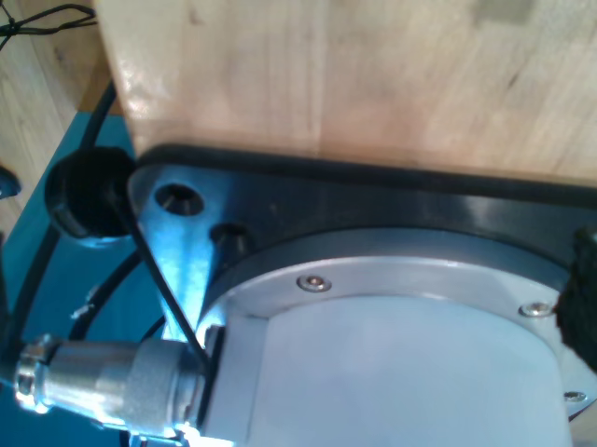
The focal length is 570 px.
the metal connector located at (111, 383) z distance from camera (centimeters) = 15
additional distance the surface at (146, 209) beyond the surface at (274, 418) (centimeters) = 2
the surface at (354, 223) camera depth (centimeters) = 13
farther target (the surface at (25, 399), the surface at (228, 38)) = surface at (25, 399)
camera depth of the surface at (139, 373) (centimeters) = 15
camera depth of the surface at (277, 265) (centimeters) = 14
